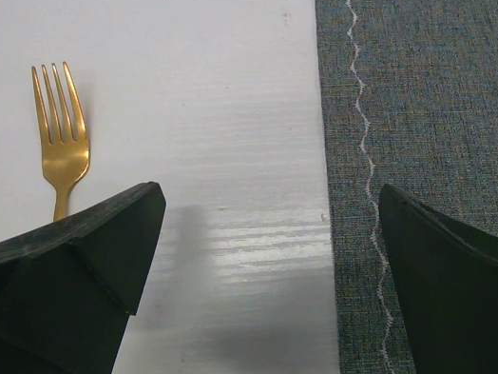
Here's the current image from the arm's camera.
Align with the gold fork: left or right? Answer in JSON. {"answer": "left"}
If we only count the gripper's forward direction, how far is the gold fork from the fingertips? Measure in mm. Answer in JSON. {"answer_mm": 39}
